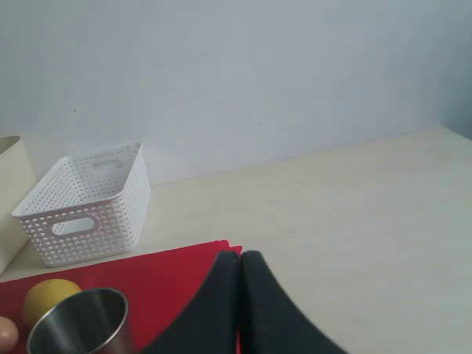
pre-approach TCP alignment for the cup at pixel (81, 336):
Left 134 mm; down 177 mm.
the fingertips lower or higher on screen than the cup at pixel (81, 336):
Higher.
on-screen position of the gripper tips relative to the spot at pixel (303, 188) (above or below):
Below.
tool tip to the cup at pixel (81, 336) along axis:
166 mm.
